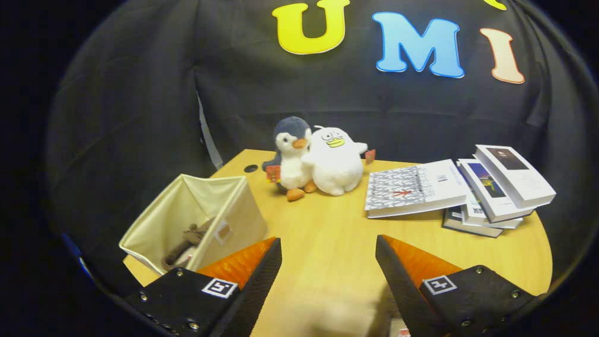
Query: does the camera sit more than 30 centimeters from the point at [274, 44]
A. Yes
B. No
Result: A. Yes
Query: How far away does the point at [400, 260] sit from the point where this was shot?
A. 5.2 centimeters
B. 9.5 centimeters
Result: B. 9.5 centimeters
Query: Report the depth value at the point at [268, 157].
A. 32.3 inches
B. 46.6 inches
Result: A. 32.3 inches
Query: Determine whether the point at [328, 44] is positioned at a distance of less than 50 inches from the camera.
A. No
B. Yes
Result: B. Yes
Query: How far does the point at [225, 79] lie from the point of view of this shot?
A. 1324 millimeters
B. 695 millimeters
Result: B. 695 millimeters
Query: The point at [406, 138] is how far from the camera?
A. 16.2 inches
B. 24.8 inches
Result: B. 24.8 inches
